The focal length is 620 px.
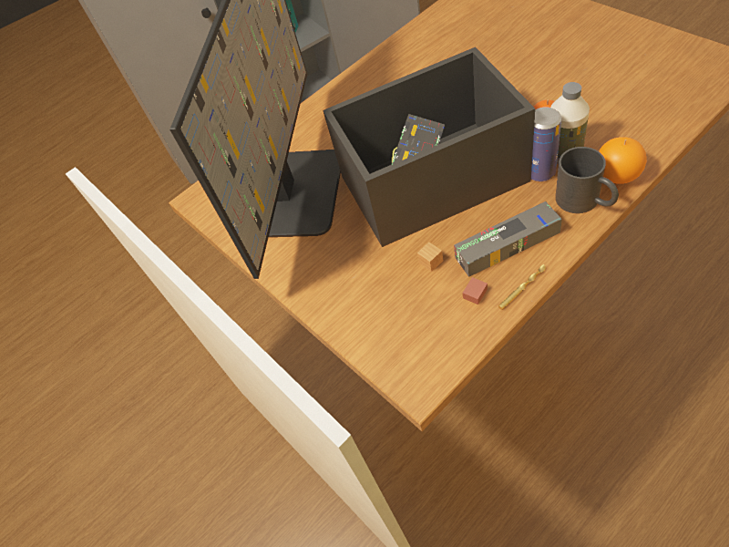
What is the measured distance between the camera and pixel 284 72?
1147 millimetres

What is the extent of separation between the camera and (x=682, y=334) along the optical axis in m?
1.699

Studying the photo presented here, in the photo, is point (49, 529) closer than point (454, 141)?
No

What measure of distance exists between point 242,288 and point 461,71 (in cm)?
118.1

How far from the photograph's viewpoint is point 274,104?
3.577 ft

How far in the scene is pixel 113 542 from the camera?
5.392 feet

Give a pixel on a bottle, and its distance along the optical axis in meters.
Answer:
(571, 118), 1.051 meters

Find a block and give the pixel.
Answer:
(475, 291)

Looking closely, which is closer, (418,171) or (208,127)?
(208,127)

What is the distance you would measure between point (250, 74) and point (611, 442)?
1248mm

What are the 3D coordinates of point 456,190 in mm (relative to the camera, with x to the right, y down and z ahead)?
(160, -143, 1066)

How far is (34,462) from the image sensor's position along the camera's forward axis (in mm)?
1823

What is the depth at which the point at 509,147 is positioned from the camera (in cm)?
103.6

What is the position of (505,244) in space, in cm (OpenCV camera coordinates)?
(23.1, -4.7, 101.0)

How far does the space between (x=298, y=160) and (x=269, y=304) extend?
837 mm

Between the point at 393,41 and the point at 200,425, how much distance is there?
1.180m

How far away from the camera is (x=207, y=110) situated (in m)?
0.828

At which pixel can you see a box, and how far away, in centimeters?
[508,238], 101.7 centimeters

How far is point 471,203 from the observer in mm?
1108

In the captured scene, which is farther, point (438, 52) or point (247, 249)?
point (438, 52)
